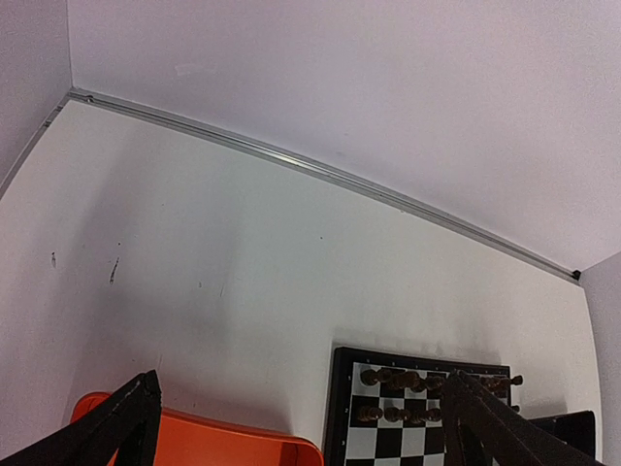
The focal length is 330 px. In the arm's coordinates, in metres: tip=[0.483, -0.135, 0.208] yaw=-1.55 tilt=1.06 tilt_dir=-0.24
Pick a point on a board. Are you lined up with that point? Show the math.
Board: at (354, 442)
Going straight down, the gripper lands at: (203, 402)
Error right in the image: about 0.136 m
Error up in the image: about -0.035 m
Image right, in the arm's axes = (cos(yaw), sin(yaw)) = (cos(-1.55), sin(-1.55)) = (0.021, -1.000)
Image up, in the arm's axes = (-sin(yaw), cos(yaw)) = (1.000, 0.021)
Move = error right * image right + error up * image up = 0.136 * (0.021, -1.000) + (-0.035) * (1.000, 0.021) = (-0.032, -0.137) m
New position = tip + move = (0.483, -0.135) + (-0.032, -0.137) = (0.451, -0.272) m
Distance to move = sqrt((-0.032)^2 + (-0.137)^2) = 0.141 m
Lined up (within 0.02 m)? 0.141 >= 0.02, so no
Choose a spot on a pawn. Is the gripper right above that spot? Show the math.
Pawn: at (367, 413)
Going straight down, the gripper lands at: (203, 402)
Error right in the image: about 0.142 m
Error up in the image: about -0.006 m
Image right, in the arm's axes = (cos(yaw), sin(yaw)) = (cos(-1.55), sin(-1.55)) = (0.021, -1.000)
Image up, in the arm's axes = (-sin(yaw), cos(yaw)) = (1.000, 0.021)
Move = error right * image right + error up * image up = 0.142 * (0.021, -1.000) + (-0.006) * (1.000, 0.021) = (-0.003, -0.142) m
New position = tip + move = (0.483, -0.135) + (-0.003, -0.142) = (0.480, -0.277) m
Distance to move = sqrt((-0.003)^2 + (-0.142)^2) = 0.142 m
Lined up (within 0.02 m)? 0.142 >= 0.02, so no
